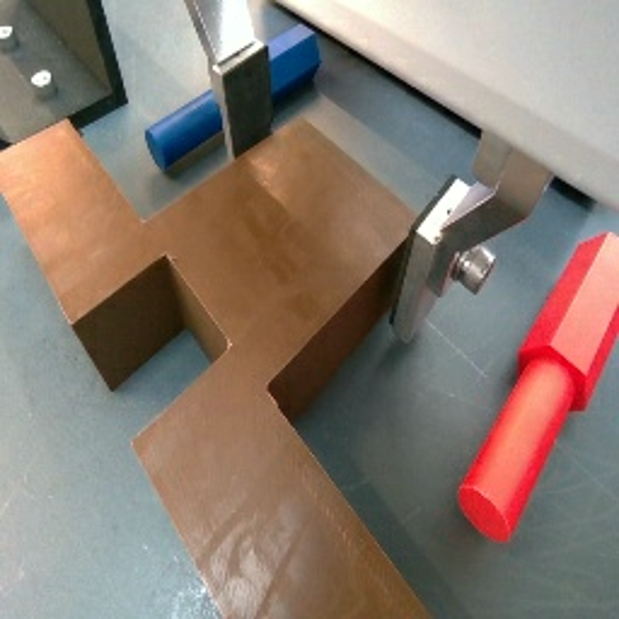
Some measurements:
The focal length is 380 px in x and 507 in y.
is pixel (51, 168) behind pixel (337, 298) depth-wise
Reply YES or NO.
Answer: YES.
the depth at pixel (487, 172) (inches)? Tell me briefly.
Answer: Close to 3.7 in.
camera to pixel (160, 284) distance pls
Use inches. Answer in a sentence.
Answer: It's about 4.7 in away.
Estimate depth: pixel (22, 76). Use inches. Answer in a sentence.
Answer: Pixel (22, 76) sits about 7.9 in away.
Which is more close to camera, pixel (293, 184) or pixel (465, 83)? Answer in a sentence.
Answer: Pixel (465, 83) is closer.
